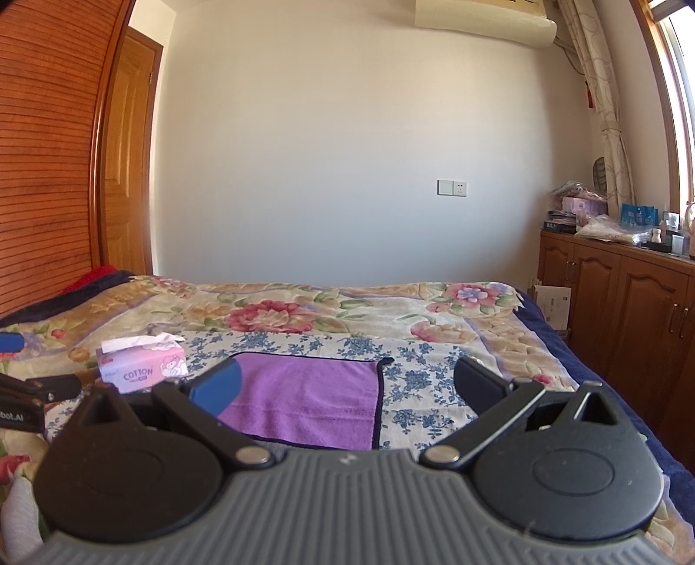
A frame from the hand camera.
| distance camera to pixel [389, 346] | 0.65 metres |
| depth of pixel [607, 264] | 1.03 metres |
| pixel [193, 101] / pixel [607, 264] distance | 2.48 metres |
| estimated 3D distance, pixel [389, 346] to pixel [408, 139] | 1.40 metres |
